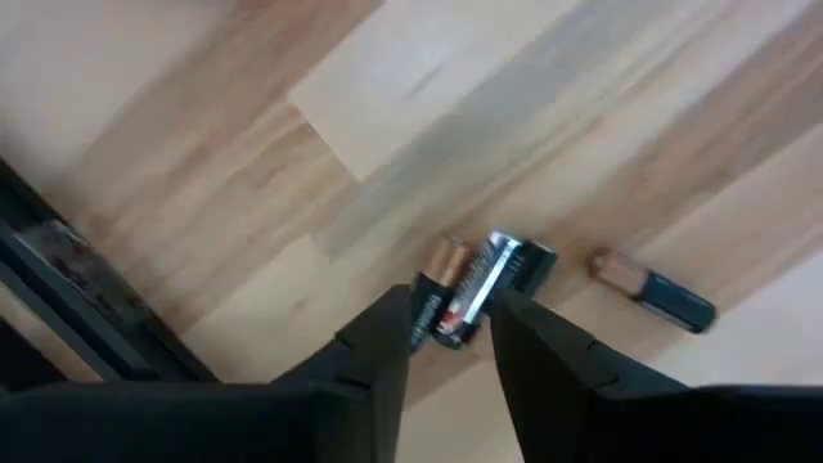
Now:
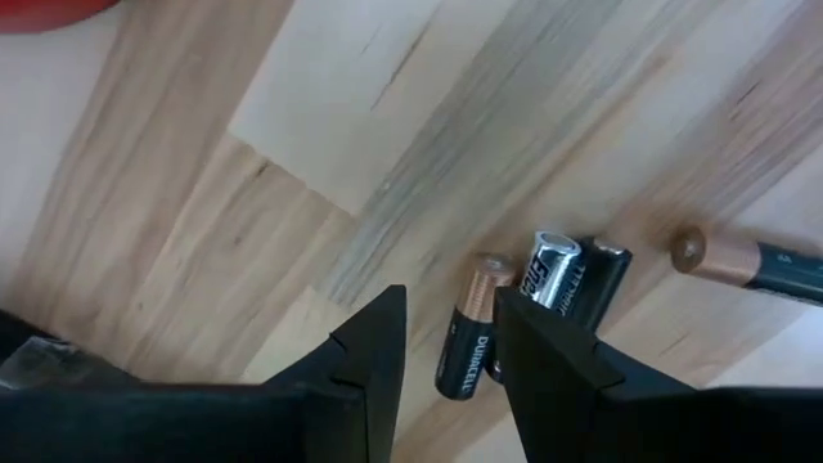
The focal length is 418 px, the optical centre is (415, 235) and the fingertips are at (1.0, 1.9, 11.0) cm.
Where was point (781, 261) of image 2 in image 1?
[659, 283]
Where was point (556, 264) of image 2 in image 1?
[504, 248]
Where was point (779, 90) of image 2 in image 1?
[671, 161]
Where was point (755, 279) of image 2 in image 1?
[639, 293]
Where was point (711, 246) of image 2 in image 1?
[613, 263]
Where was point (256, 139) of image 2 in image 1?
[306, 107]
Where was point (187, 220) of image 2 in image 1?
[227, 155]
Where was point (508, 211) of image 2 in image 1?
[474, 206]
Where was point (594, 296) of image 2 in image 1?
[527, 280]
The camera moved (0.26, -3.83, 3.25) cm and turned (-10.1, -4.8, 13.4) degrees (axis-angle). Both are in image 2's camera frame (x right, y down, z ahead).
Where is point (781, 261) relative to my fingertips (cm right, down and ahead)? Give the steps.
In image 1: (659, 283)
Lens distortion: small
Without the rotation = (659, 283) rotated by (10.1, 4.8, -13.4) degrees = (706, 144)
Shift in y = 144 − 261 = -117 px
Pixels from centre = 144 − 235 = -91 px
Depth = (focal length × move down − pixels from centre × move ahead) / shift = (418 × (-3.83) − (-91) × 3.25) / (-117) = (-1600.94 − (-295.75)) / (-117) = -1305.19 / (-117) = 11.2 cm
Right of the camera ≈ 10.0 cm
Down from the camera ≈ 0.7 cm
From the fingertips = (right, down, depth) − fingertips = (10.0, 0.7, 11.2) − (1.0, 1.9, 11.0) = (9.0, -1.2, 0.2) cm
Between the fingers? no
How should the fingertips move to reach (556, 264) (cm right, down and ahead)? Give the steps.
In image 1: (504, 248)
Lens distortion: small
Without the rotation = (504, 248) rotated by (10.1, 4.8, -13.4) degrees = (535, 148)
Shift in y = 148 − 264 = -116 px
Pixels from centre = 148 − 235 = -87 px
Depth = (focal length × move down − pixels from centre × move ahead) / shift = (418 × (-3.83) − (-87) × 3.25) / (-116) = (-1600.94 − (-282.75)) / (-116) = -1318.19 / (-116) = 11.4 cm
Right of the camera = (x − centre x) × depth / focal length = (556 − 415) × 11.4 / 418 = 3.8 cm
Down from the camera = (y − centre y) × depth / focal length = (264 − 235) × 11.4 / 418 = 0.8 cm
From the fingertips = (right, down, depth) − fingertips = (3.8, 0.8, 11.4) − (1.0, 1.9, 11.0) = (2.8, -1.1, 0.4) cm
Between the fingers? maybe
